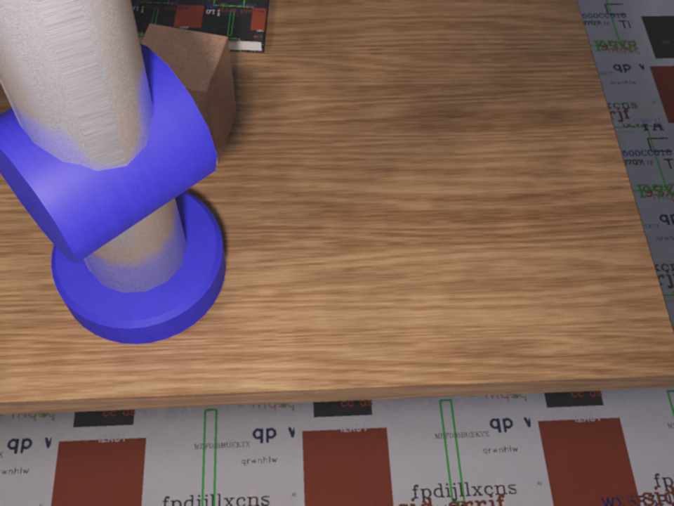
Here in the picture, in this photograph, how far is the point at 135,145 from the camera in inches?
17.55

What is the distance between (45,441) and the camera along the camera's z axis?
1.18 metres

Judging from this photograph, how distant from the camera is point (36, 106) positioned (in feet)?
1.29

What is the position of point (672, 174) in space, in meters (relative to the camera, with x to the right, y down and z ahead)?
(0.617, -0.144, 1.462)

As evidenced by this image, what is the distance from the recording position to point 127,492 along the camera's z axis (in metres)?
1.14

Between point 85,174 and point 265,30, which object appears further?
point 265,30

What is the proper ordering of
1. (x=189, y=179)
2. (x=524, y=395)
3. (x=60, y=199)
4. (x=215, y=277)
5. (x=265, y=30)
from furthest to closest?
(x=524, y=395) → (x=265, y=30) → (x=215, y=277) → (x=189, y=179) → (x=60, y=199)

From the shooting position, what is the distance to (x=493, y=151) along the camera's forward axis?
69.0cm

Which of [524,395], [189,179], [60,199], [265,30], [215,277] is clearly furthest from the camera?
[524,395]

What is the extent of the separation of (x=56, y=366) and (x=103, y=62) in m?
0.28

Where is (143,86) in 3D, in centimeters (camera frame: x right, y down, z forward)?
(-10.4, -8.9, 42.7)

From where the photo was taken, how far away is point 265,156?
2.230 feet

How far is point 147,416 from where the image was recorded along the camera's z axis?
3.938 ft

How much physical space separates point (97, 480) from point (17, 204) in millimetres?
629

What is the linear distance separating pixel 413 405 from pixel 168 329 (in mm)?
712

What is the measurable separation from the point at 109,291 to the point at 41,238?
0.333ft

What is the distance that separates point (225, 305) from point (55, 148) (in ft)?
0.71

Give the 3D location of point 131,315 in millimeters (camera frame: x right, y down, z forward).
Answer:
(-145, 44, 562)

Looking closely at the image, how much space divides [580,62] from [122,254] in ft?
1.53

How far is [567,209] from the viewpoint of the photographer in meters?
0.66

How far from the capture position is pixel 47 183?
0.43 meters

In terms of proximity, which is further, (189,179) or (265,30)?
(265,30)

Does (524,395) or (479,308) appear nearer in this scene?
(479,308)
